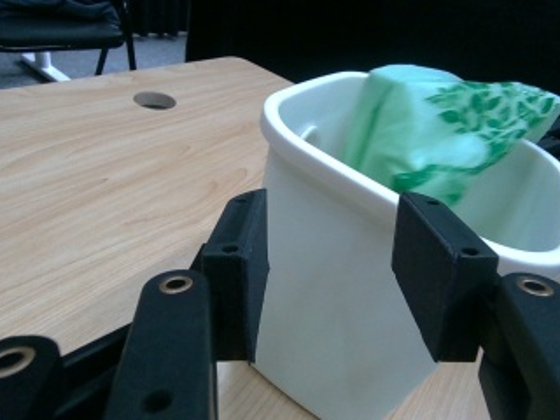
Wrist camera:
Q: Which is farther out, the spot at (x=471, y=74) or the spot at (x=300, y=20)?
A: The spot at (x=300, y=20).
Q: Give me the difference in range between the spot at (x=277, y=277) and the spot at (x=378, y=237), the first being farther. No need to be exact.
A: 4 centimeters.
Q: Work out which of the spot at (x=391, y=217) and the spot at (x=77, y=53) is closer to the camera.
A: The spot at (x=391, y=217).
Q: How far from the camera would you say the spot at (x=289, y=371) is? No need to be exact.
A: 20 centimeters.
